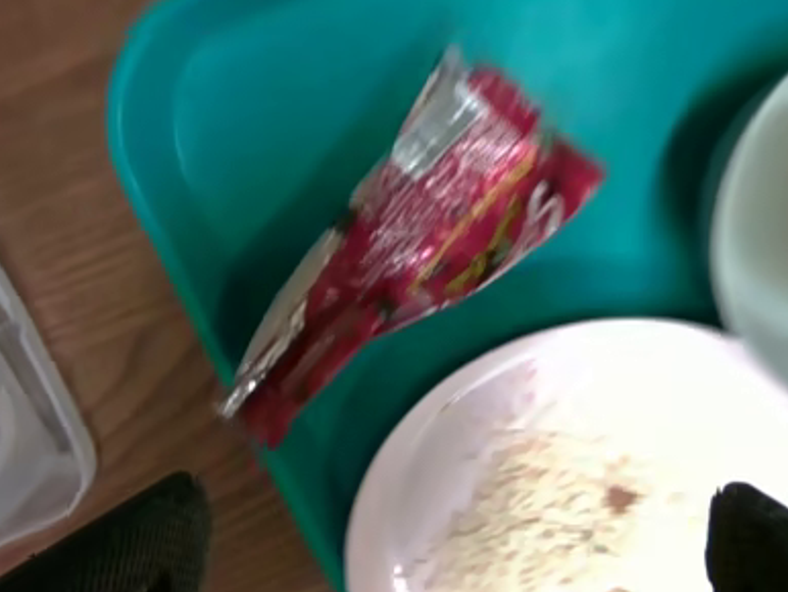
- Tell me which is farther from the gripper's fingertips, the red sauce packet or the teal tray at <625, 7>.
- the teal tray
- Horizontal direction for moving the red sauce packet to the large white plate at <625, 413>? (left/right)
- right
- Should the large white plate at <625, 413> go down or up in the frame in order to reach the red sauce packet?
- up
